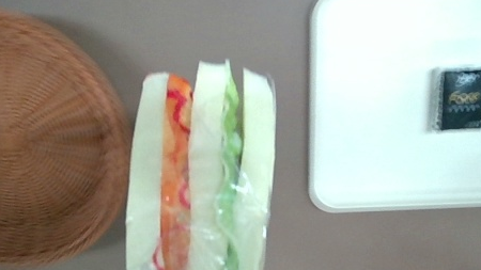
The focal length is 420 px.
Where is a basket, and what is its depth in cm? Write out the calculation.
Pixel: (9, 133)
Opposite edges: (21, 14), (21, 265)
Apparent size = 265 − 14 = 251 px
Actual size ≈ 28.5 cm
Distance = focal length × actual size ÷ apparent size = 420 × 28.5 ÷ 251 = 47.7 cm
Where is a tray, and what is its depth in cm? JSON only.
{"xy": [393, 96], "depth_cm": 49.5}
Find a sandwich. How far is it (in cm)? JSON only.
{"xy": [197, 245], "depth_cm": 11.8}
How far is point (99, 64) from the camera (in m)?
0.475
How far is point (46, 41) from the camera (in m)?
0.411
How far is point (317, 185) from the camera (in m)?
0.525
